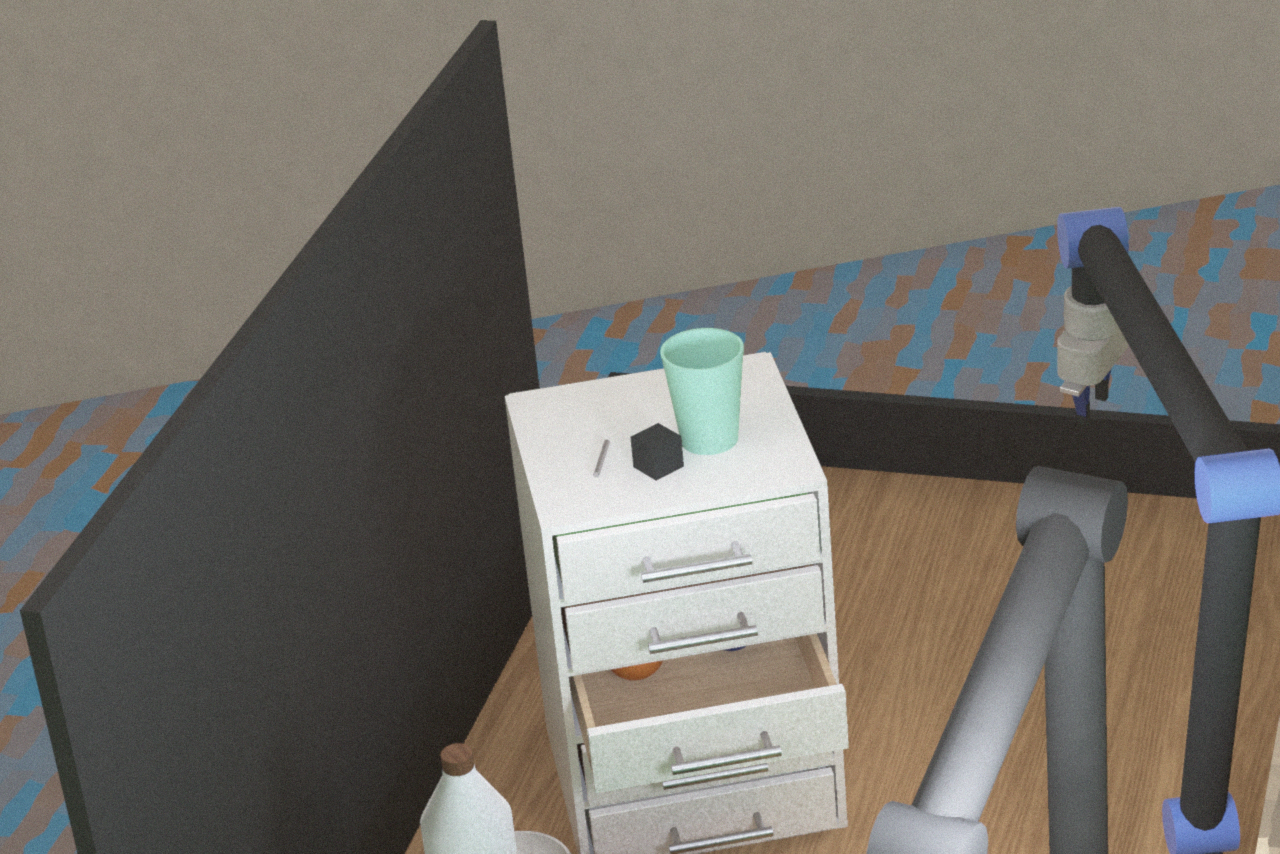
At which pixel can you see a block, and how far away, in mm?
(657, 451), 2907 mm

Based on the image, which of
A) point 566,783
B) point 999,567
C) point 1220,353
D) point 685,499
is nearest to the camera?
point 685,499

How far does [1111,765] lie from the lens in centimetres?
317.4

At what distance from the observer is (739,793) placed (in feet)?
10.04

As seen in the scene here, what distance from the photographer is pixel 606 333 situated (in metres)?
5.88

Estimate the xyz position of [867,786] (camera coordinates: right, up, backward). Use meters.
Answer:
(0.245, -0.387, -3.178)

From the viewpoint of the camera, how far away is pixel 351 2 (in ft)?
18.14

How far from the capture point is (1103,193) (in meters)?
6.09

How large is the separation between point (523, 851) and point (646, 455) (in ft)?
1.54

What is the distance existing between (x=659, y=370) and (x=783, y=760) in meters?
0.43

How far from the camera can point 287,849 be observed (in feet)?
10.24

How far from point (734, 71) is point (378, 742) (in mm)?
2681

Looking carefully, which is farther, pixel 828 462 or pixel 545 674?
pixel 828 462

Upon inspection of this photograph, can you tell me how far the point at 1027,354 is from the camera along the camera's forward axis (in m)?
5.67

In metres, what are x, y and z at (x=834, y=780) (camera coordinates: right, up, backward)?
(0.204, -0.371, -3.101)

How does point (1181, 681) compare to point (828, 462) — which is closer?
point (1181, 681)

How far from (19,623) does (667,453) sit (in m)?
2.55

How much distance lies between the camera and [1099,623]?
2.52 m
